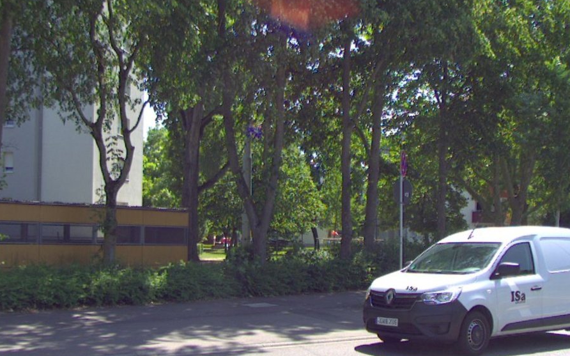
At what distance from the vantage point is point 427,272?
955 centimetres

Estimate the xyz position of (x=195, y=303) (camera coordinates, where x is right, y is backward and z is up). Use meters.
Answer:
(-1.91, -13.25, -2.59)

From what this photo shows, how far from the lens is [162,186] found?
67350 millimetres

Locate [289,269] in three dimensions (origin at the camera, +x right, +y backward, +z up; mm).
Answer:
(96, -16795, -2335)

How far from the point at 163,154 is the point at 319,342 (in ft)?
201

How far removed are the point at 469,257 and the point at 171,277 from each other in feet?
21.1

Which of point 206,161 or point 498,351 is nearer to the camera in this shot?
point 498,351

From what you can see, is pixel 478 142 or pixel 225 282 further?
pixel 478 142

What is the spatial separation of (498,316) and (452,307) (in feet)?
2.76

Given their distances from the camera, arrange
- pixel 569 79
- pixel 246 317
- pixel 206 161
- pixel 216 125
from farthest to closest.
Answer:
pixel 206 161 > pixel 216 125 > pixel 569 79 > pixel 246 317

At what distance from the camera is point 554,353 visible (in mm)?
8875

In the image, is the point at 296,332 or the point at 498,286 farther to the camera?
the point at 296,332

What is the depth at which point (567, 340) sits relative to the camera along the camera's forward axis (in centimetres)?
1027

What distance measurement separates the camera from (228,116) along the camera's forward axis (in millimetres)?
21096

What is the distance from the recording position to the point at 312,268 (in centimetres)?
1703

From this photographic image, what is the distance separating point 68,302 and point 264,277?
542 centimetres

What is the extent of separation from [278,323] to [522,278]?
13.2ft

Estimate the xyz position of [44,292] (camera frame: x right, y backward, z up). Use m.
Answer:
(-4.64, -11.72, -2.12)

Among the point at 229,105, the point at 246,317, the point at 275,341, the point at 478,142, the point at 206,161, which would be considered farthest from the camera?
the point at 206,161

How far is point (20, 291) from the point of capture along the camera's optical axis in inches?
452

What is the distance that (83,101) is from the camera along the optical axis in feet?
63.0

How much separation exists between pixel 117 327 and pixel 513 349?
598cm

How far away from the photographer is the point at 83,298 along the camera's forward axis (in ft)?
40.3
